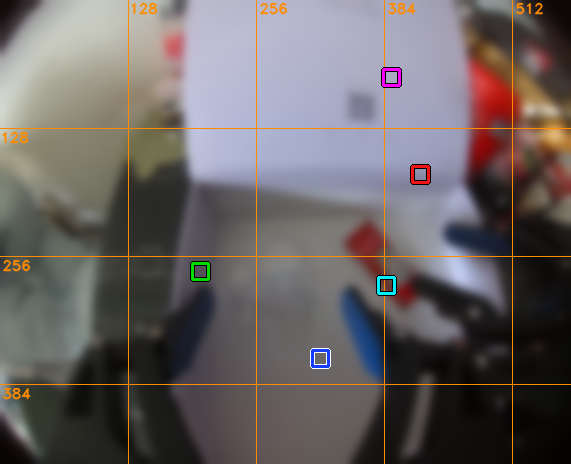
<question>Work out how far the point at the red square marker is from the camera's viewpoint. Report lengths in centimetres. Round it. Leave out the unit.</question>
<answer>14</answer>
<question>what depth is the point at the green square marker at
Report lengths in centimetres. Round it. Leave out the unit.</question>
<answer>13</answer>
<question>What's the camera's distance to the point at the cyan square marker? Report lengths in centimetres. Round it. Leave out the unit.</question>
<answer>15</answer>
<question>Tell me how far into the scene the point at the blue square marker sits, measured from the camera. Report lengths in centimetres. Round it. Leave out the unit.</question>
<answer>13</answer>
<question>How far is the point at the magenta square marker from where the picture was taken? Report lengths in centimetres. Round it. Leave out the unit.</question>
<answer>10</answer>
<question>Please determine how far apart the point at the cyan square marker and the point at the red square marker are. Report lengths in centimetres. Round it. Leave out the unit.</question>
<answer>9</answer>
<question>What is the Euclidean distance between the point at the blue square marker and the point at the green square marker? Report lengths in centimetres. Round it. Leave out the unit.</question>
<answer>10</answer>
